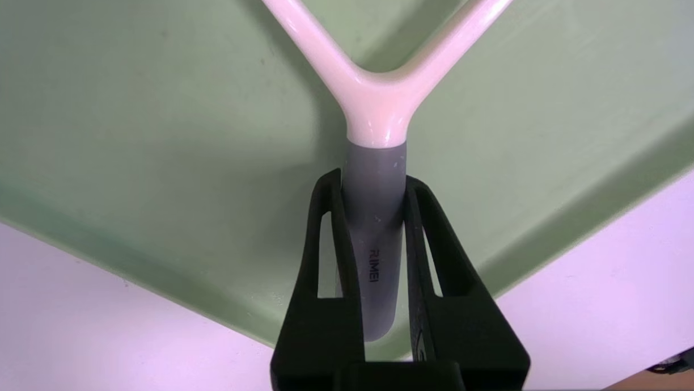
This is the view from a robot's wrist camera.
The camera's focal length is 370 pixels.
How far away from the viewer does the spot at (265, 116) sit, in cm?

11.8 centimeters.

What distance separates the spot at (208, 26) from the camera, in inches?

4.1 inches.

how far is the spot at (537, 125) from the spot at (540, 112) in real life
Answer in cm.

0.5 centimeters.

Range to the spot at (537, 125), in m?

0.123 meters.

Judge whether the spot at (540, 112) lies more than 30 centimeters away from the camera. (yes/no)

No.

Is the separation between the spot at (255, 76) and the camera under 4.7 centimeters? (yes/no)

No.

